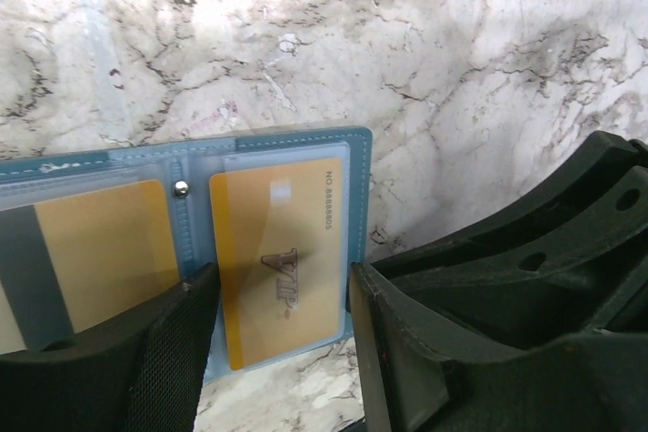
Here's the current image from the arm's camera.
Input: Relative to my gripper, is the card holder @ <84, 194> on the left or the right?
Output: For the card holder @ <84, 194>, it's left.
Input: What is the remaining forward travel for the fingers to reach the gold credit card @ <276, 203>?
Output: 2.1 cm along the approach axis.
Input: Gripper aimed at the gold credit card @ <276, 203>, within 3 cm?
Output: Yes.
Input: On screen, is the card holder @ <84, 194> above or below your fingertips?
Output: In the frame, the card holder @ <84, 194> is above the fingertips.
